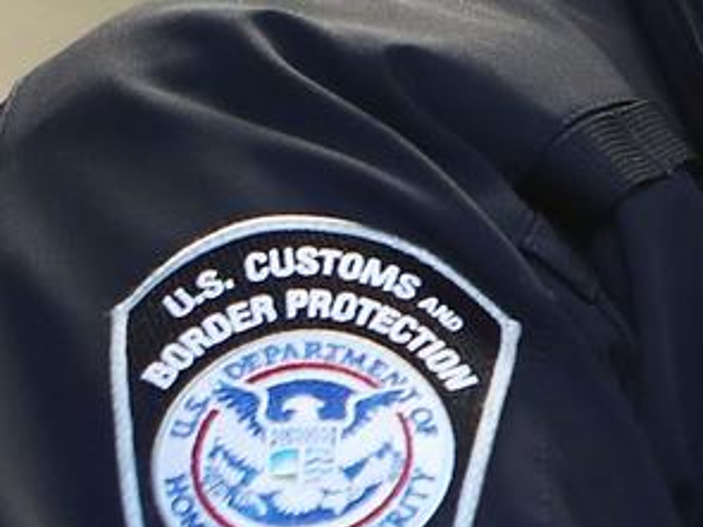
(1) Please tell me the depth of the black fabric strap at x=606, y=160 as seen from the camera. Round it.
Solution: Estimated at 90 cm.
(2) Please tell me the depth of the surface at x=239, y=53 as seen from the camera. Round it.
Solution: Estimated at 89 cm.
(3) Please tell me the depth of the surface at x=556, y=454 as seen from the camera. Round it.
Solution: Estimated at 83 cm.
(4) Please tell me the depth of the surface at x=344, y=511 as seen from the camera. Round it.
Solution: Estimated at 79 cm.
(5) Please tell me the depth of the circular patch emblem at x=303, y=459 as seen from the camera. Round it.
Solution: Estimated at 80 cm.
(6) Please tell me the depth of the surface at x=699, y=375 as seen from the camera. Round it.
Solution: Estimated at 91 cm.
